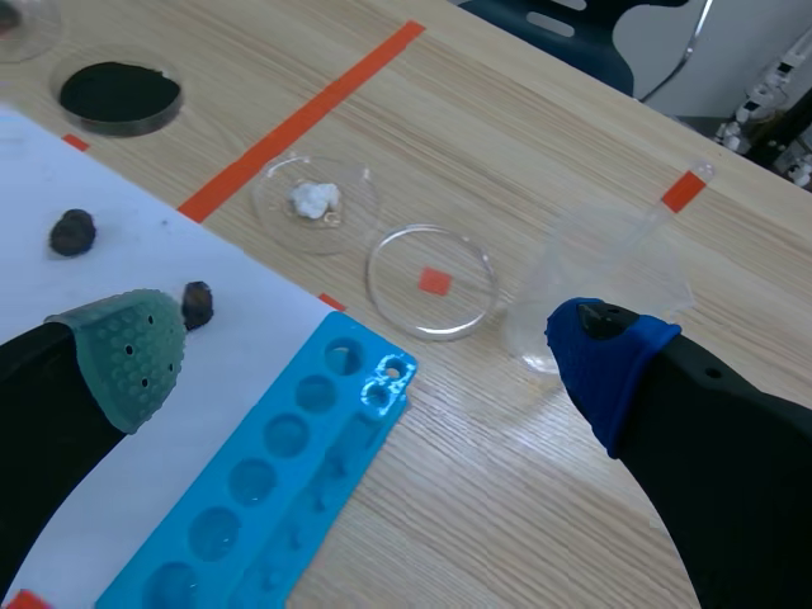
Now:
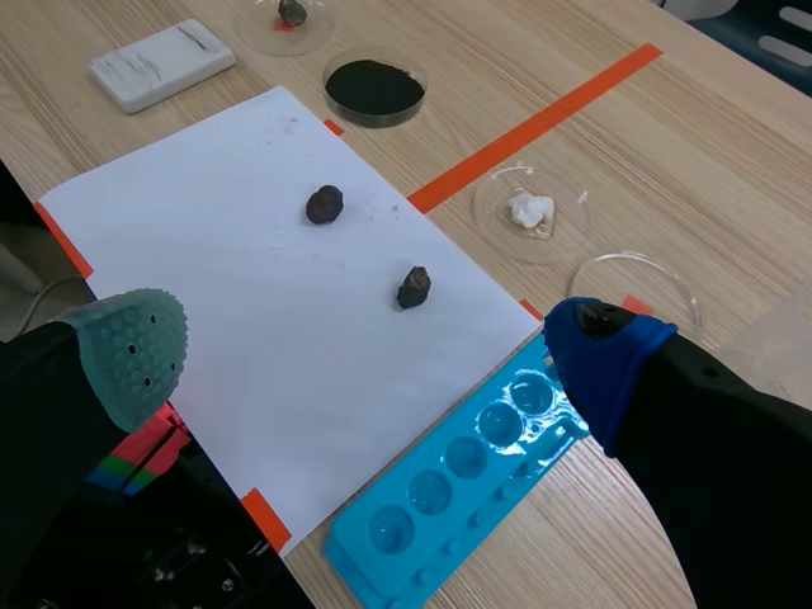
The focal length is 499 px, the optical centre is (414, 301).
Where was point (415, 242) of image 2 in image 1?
[192, 255]
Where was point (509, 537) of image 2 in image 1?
[341, 544]
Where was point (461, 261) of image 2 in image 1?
[248, 267]
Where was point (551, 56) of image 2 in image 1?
[318, 40]
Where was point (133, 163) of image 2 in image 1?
out of view
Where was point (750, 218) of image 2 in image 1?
[527, 175]
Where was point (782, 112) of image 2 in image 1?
[539, 74]
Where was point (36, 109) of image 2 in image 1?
out of view
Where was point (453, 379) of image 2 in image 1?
[256, 395]
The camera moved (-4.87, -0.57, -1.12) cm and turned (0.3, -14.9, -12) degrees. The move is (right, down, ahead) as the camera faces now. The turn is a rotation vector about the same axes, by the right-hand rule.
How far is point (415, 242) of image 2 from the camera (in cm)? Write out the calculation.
In image 1: (192, 255)
Lens distortion: small
Without the rotation = (192, 255) rotated by (-0.3, 14.9, 12) degrees = (346, 232)
Parallax in x = 346 - 415 = -69 px
Pixels from centre = 346 - 414 = -68 px
Depth = (focal length · move right - pixels from centre · move ahead) / parallax = (499 · (-4.87) - (-68) · (-1.12)) / (-69) = (-2430.13 - 76.16) / (-69) = -2506.29 / (-69) = 36.3 cm
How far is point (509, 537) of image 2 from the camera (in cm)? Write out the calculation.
In image 1: (341, 544)
Lens distortion: small
Without the rotation = (341, 544) rotated by (-0.3, 14.9, 12) degrees = (422, 536)
Parallax in x = 422 - 509 = -87 px
Pixels from centre = 422 - 414 = 8 px
Depth = (focal length · move right - pixels from centre · move ahead) / parallax = (499 · (-4.87) - 8 · (-1.12)) / (-87) = (-2430.13 - (-8.96)) / (-87) = -2421.17 / (-87) = 27.8 cm
